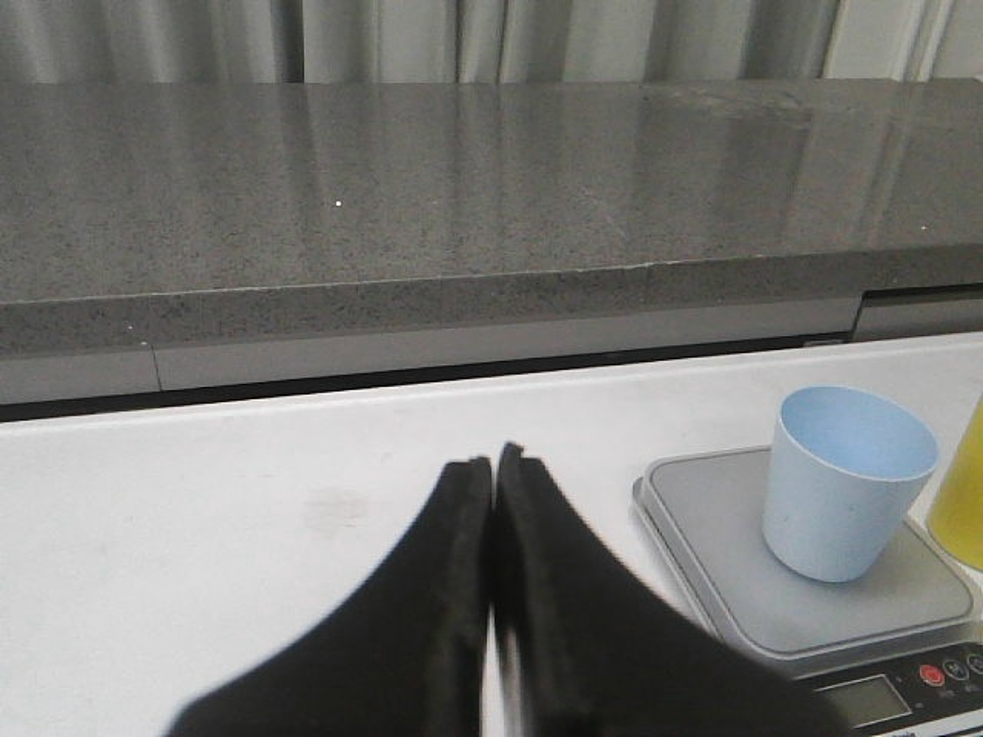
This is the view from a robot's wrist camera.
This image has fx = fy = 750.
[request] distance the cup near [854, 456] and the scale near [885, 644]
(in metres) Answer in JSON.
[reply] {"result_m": 0.091}
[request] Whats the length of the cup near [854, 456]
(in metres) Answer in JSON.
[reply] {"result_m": 0.100}
